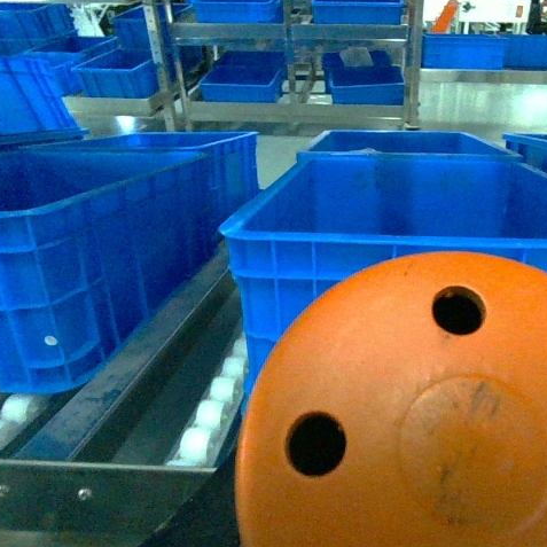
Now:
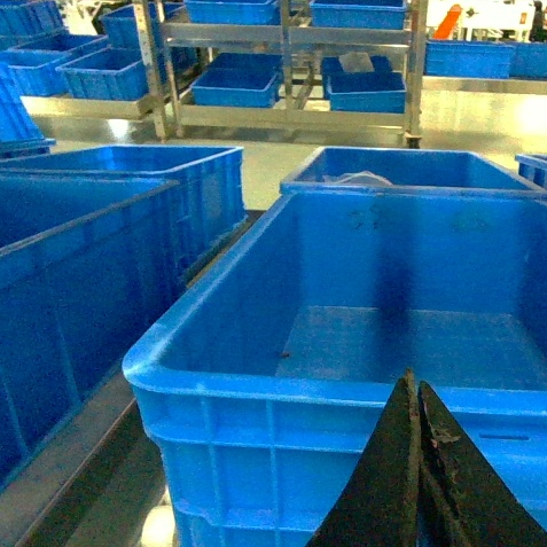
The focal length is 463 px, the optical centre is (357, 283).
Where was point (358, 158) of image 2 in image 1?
[360, 140]
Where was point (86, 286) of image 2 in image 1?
[151, 226]
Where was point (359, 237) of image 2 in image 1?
[364, 196]
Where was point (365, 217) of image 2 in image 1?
[369, 178]
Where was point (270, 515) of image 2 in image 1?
hidden
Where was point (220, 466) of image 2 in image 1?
[280, 296]
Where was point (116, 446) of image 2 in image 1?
[182, 342]
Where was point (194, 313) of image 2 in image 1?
[253, 215]
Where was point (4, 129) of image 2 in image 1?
[47, 118]
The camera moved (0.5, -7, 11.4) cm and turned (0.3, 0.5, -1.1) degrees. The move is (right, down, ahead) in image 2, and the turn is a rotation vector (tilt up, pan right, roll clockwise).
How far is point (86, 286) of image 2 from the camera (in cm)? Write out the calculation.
Same point in image 1: (151, 226)
Lens distortion: small
Corrected for the turn = (151, 226) rotated by (-0.3, -0.5, 1.1) degrees = (147, 224)
Shift in y = 224 - 286 = -62 px
Pixels from centre = 224 - 283 = -59 px
Depth = (focal length * move down - pixels from centre * move ahead) / shift = (463 * (-7) - (-59) * 11.4) / (-62) = (-3241 - (-672.6)) / (-62) = -2568.4 / (-62) = 41.4 cm
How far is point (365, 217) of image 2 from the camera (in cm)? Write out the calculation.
Same point in image 1: (369, 178)
Lens distortion: small
Corrected for the turn = (369, 178) rotated by (-0.3, -0.5, 1.1) degrees = (367, 181)
Shift in y = 181 - 217 = -36 px
Pixels from centre = 181 - 283 = -102 px
Depth = (focal length * move down - pixels from centre * move ahead) / shift = (463 * (-7) - (-102) * 11.4) / (-36) = (-3241 - (-1162.8)) / (-36) = -2078.2 / (-36) = 57.7 cm
